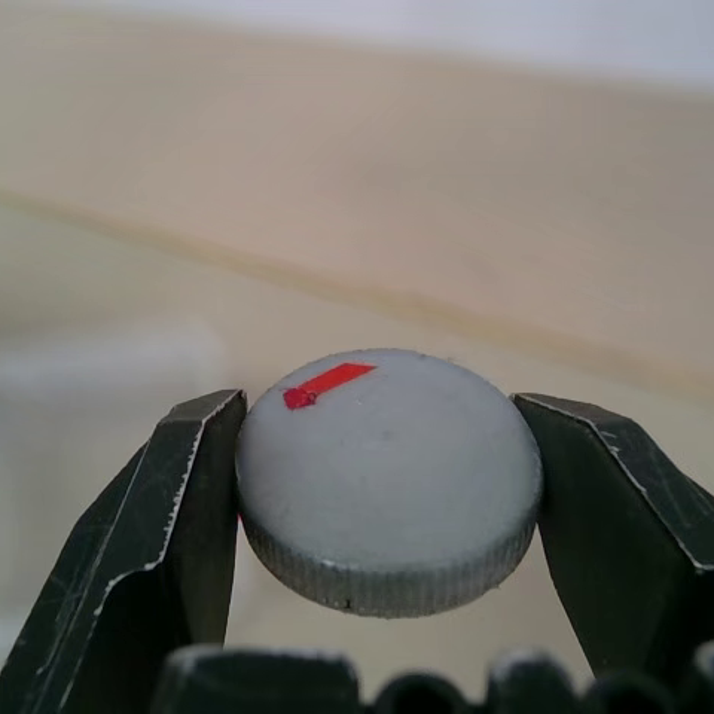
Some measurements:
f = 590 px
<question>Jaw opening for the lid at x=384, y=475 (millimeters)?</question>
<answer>Looks like 44 millimeters.</answer>
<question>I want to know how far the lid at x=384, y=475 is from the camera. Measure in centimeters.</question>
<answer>Somewhere near 8.4 centimeters.</answer>
